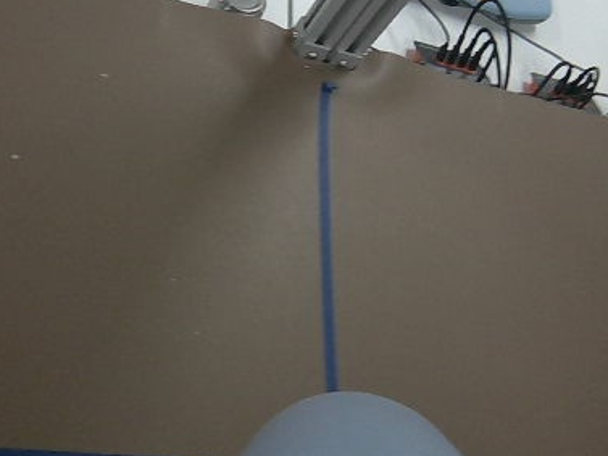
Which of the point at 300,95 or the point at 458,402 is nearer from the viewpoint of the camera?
the point at 458,402

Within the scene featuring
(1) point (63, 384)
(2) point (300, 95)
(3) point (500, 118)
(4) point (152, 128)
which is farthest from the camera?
(3) point (500, 118)

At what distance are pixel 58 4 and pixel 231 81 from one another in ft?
0.523

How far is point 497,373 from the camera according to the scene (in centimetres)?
67.0

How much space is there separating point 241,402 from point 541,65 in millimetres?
645

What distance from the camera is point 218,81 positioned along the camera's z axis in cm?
65.9

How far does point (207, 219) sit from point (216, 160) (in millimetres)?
56

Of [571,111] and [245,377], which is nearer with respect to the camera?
[245,377]

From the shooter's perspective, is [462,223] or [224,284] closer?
[224,284]

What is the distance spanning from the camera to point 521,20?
0.991m

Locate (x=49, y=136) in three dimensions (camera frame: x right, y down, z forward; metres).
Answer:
(-0.199, -0.072, 0.580)

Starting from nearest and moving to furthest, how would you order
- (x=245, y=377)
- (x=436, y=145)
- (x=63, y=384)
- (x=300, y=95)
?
(x=63, y=384)
(x=245, y=377)
(x=300, y=95)
(x=436, y=145)

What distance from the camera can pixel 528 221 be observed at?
0.748 m

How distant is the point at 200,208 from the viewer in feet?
2.001

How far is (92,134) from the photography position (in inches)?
23.41

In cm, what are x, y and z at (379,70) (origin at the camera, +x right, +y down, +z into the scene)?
(7.6, -15.8, 74.0)

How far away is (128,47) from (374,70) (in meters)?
0.244

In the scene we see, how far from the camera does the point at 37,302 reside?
535 mm

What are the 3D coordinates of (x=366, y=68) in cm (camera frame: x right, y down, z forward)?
(6.2, -15.8, 73.4)

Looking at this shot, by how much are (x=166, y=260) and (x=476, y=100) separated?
1.255ft

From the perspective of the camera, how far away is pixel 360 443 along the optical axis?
0.168m

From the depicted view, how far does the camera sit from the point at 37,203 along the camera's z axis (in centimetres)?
55.8

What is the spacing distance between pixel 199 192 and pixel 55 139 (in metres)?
0.120
